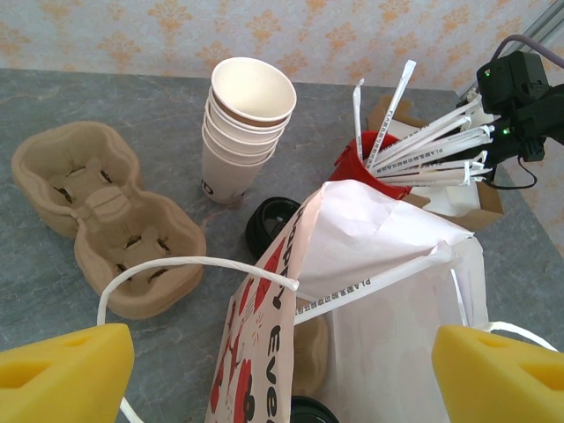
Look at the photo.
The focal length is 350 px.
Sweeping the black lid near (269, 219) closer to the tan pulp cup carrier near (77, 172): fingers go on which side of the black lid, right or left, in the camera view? Right.
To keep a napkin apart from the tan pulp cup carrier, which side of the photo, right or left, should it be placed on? Right.
